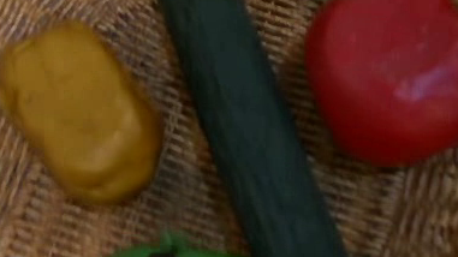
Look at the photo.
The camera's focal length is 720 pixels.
Query: In a selfie-style mirrored version of this photo, is the red pepper @ [397, 66] on the left side?
1. no 2. yes
Result: 2
Query: Sweeping your eyes across the image from right to left, which do you reach first, the yellow-orange pepper @ [63, 87] or the red pepper @ [397, 66]?
1. the red pepper 2. the yellow-orange pepper
Result: 1
